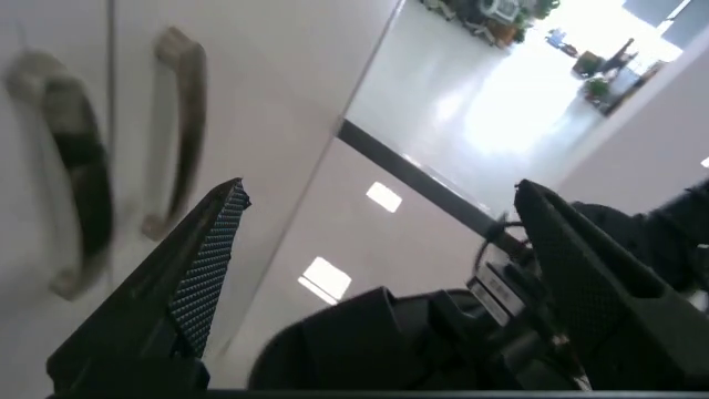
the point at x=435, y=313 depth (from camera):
321 mm.
